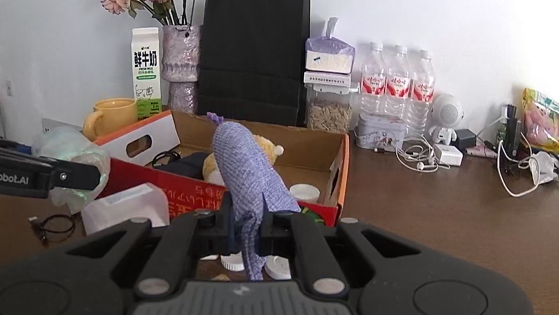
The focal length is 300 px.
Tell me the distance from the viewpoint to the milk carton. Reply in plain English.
It's roughly 70.2 cm from the lens.
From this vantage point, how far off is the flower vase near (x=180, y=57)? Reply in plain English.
The depth is 72.0 cm.
